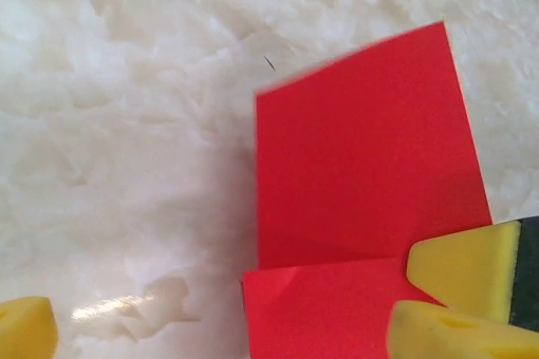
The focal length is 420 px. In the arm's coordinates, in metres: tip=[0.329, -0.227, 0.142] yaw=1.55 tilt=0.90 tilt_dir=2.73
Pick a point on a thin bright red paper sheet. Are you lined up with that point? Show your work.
Thin bright red paper sheet: at (354, 156)
Going straight down, the gripper lands at: (108, 319)
Error right in the image ≈ 0.076 m
Error up in the image ≈ 0.065 m
Image right, in the arm's axes = (cos(yaw), sin(yaw)) = (cos(1.55), sin(1.55)) = (0.021, 1.000)
Image up, in the arm's axes = (-sin(yaw), cos(yaw)) = (-1.000, 0.021)
Move = error right × image right + error up × image up = 0.076 × (0.021, 1.000) + 0.065 × (-1.000, 0.021) = (-0.063, 0.077) m
New position = tip + move = (0.329, -0.227) + (-0.063, 0.077) = (0.266, -0.150) m
Length of the move = √((-0.063)² + 0.077²) = 0.099 m
Lined up (within 0.02 m)? 0.099 ≥ 0.02, so no
